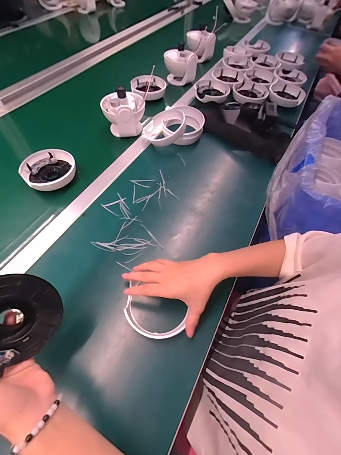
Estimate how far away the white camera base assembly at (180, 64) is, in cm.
75.4
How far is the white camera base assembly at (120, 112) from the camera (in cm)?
58.9
